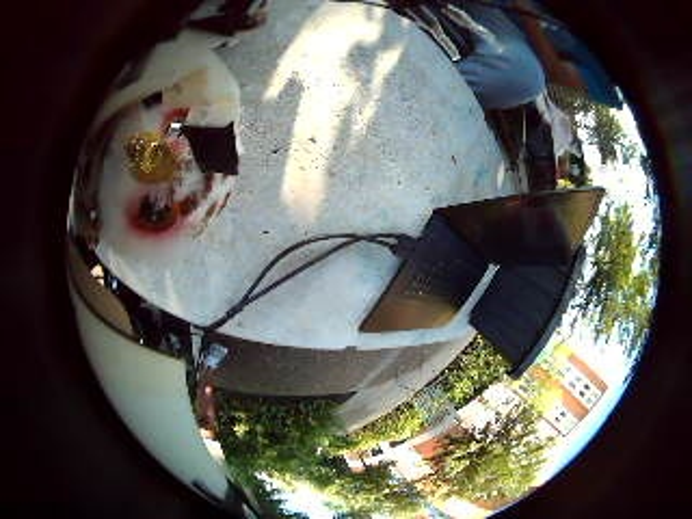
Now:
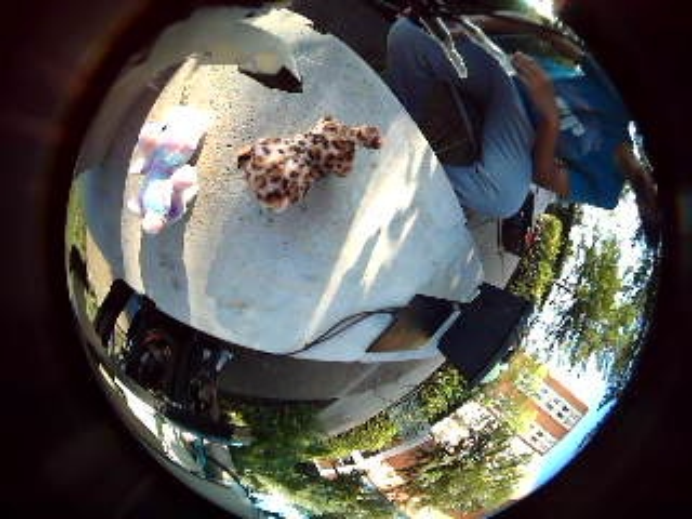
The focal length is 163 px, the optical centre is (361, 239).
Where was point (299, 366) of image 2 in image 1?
[308, 359]
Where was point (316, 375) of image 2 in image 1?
[329, 367]
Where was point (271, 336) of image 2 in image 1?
[180, 285]
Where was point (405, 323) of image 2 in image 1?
[422, 273]
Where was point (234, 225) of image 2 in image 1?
out of view
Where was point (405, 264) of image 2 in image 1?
[399, 138]
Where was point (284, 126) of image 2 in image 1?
out of view
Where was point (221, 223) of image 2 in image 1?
out of view
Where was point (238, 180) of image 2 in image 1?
out of view
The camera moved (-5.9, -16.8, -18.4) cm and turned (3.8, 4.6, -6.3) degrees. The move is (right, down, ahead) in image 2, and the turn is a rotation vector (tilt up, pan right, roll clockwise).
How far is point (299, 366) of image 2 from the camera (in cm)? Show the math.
In image 1: (308, 359)
Lens distortion: too large to triangulate
Estimated depth ≈ 110.3 cm
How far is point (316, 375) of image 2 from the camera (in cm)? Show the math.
In image 1: (329, 367)
Lens distortion: too large to triangulate
Estimated depth ≈ 124.0 cm
